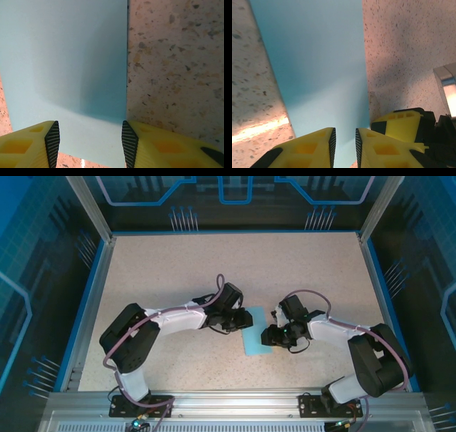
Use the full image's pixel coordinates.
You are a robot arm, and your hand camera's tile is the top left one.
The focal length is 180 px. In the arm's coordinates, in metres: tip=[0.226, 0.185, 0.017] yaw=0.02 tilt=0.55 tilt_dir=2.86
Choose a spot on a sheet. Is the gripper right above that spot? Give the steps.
Sheet: at (60, 31)
Spot straight below the gripper: (100, 118)
Error right in the image ≈ -0.025 m
Error up in the image ≈ 0.050 m
Image right, in the arm's axes = (cos(yaw), sin(yaw)) = (cos(0.02), sin(0.02)) = (1.000, 0.020)
Image up, in the arm's axes = (-sin(yaw), cos(yaw)) = (-0.020, 1.000)
Move = error right · image right + error up · image up = -0.025 · (1.000, 0.020) + 0.050 · (-0.020, 1.000) = (-0.026, 0.050) m
Goal = tip + move = (0.226, 0.185) + (-0.026, 0.050) = (0.200, 0.235) m
Length of the move = √((-0.026)² + 0.050²) = 0.056 m
Lined up (within 0.02 m)? 0.056 ≥ 0.02, so no
